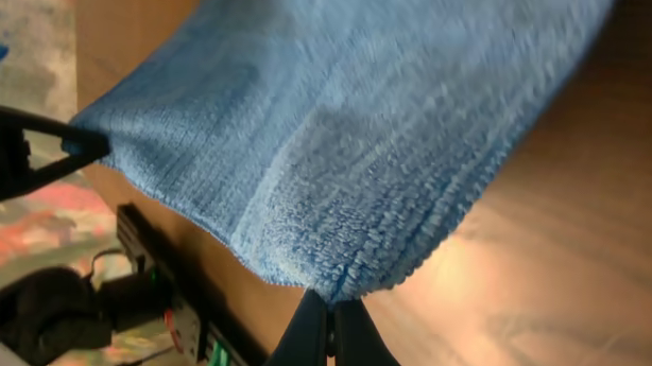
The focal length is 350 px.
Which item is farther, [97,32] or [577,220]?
[97,32]

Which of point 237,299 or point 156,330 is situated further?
point 156,330

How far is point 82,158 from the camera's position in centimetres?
23.9

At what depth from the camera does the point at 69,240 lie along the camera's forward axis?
110.6cm

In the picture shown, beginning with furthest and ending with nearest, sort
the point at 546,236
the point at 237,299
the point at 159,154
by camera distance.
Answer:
the point at 237,299 → the point at 159,154 → the point at 546,236

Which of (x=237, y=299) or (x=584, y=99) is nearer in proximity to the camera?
(x=584, y=99)

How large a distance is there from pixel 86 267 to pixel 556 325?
139.3cm

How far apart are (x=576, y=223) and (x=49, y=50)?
3.876ft

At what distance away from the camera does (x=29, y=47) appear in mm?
869

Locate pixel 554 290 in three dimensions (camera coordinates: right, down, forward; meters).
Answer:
(0.105, 0.049, 0.156)

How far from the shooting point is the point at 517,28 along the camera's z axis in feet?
0.484

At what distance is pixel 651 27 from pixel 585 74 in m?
0.023

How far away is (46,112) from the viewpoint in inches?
37.33

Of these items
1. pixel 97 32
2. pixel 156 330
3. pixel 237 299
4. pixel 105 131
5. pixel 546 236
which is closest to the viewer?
pixel 546 236

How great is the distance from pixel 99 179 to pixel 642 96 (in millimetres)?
799

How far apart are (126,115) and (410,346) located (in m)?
0.244

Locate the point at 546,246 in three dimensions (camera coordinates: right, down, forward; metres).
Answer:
(0.101, 0.029, 0.157)

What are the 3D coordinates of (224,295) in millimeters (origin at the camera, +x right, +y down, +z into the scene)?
(-110, 122, 371)

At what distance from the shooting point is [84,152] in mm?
240

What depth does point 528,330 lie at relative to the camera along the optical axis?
165 millimetres

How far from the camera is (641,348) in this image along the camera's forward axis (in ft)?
0.451

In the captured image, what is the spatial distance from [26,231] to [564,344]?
1.333 meters

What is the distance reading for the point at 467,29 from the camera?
0.161 metres
